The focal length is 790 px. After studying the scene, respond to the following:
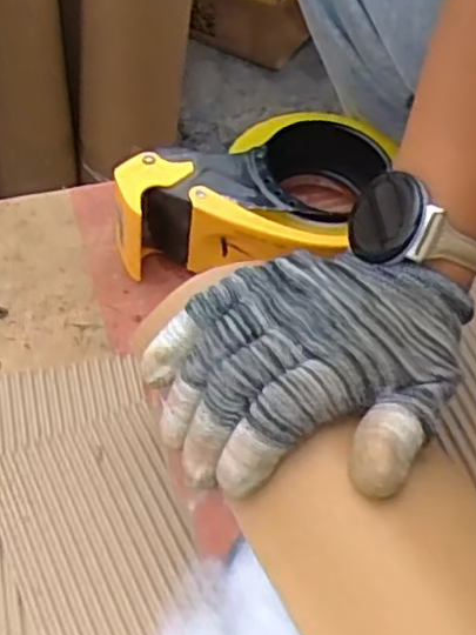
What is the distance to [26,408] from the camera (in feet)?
1.31

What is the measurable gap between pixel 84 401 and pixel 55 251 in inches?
3.96

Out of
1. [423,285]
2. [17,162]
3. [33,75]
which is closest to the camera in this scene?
[423,285]

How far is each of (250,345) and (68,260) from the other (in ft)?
0.61

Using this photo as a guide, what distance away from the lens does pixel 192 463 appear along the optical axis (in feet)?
1.02

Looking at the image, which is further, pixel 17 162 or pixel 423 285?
pixel 17 162

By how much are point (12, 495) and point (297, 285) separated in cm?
16.9

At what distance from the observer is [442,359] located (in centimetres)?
31.6

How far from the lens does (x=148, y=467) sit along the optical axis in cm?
38.8

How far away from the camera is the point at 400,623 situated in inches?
10.51

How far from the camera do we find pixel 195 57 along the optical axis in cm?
87.2

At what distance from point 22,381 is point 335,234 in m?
0.18

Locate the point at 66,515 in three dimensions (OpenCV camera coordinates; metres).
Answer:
(-0.079, 0.090, 0.368)

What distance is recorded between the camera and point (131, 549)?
0.36 metres

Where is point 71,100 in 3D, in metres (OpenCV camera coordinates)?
(-0.145, -0.189, 0.666)

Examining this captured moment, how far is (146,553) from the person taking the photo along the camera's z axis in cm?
35.7

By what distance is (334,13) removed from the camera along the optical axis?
0.41 m

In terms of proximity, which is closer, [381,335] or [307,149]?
[381,335]

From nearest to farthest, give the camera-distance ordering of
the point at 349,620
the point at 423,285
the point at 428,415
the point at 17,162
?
the point at 349,620
the point at 428,415
the point at 423,285
the point at 17,162

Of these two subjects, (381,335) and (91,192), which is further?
(91,192)

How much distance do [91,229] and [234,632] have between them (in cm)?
25.4

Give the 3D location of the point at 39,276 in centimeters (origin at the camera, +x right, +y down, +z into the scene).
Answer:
(-11.4, -2.4, 44.8)

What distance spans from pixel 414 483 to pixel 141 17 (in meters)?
0.48
